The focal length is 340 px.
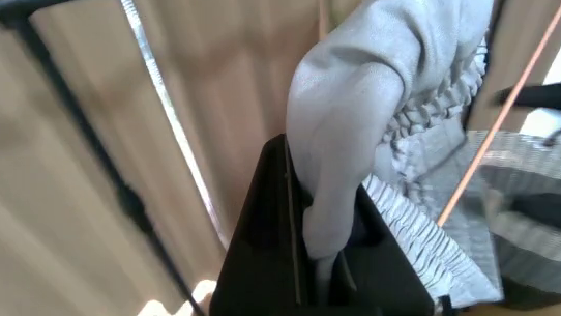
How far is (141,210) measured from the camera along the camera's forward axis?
81.7 cm

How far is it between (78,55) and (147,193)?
0.349 meters

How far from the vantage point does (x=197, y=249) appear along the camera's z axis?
99.4 cm

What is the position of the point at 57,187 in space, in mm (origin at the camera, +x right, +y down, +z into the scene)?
(-468, 61, 694)

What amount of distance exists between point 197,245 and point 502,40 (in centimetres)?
108.0

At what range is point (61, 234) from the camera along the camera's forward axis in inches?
30.50

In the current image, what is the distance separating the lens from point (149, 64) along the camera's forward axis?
61.6cm

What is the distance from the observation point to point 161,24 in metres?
0.583

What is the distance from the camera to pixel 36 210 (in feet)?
2.329

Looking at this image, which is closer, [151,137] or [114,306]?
[151,137]

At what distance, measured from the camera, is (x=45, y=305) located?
88.3cm

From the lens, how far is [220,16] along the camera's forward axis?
61.7 cm

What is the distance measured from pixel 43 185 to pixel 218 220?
0.429 m

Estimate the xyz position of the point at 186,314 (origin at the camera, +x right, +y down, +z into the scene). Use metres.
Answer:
(-0.332, 0.556, 1.177)

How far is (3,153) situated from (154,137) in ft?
0.886

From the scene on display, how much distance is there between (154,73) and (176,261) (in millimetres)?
595

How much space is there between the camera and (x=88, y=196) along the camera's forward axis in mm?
737

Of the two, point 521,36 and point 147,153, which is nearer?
point 147,153

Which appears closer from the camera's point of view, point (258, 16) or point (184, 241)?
point (258, 16)

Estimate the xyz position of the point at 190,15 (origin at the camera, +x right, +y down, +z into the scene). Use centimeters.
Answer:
(-15.8, -25.3, 59.4)

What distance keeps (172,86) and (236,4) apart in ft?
0.647
